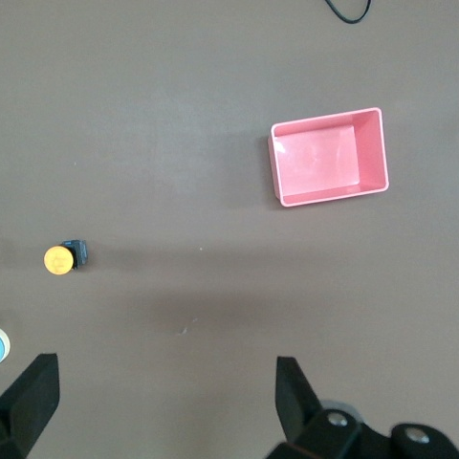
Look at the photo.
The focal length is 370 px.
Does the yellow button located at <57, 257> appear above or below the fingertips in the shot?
above
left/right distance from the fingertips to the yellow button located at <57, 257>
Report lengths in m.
left by 0.170 metres
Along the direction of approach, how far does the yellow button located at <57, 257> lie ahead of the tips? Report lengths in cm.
about 33.2 centimetres
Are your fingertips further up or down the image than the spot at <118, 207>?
down
